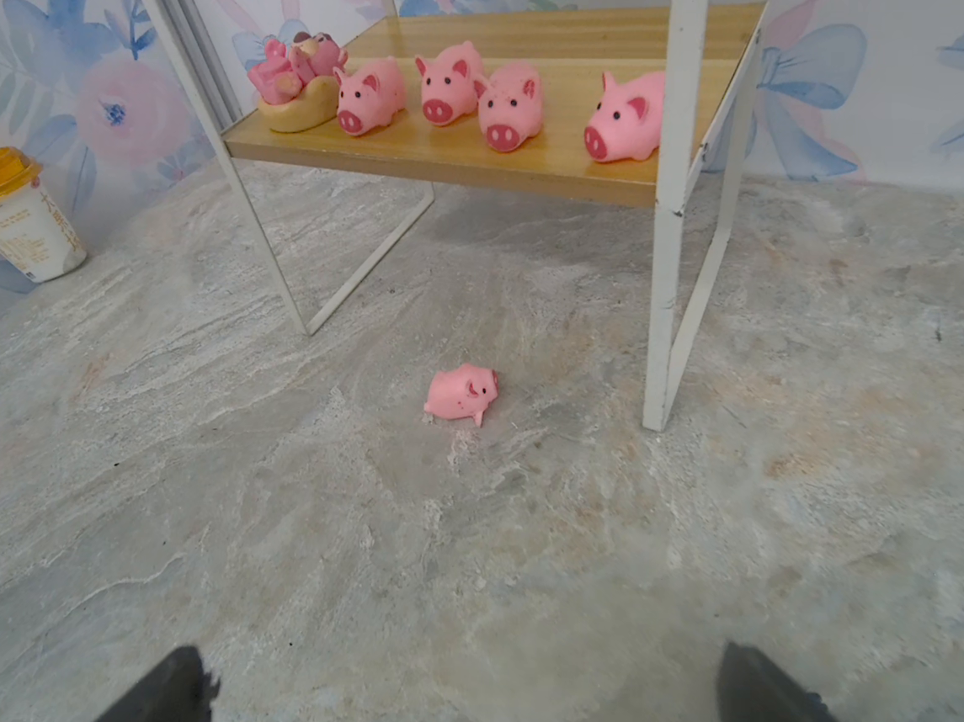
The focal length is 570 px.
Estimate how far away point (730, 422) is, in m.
0.34
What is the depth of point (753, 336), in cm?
38.5
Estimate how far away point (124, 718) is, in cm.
7.6
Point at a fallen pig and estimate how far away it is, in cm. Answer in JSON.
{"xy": [463, 395], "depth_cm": 36.5}
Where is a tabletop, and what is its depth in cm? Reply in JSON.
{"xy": [926, 550], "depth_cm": 27.5}
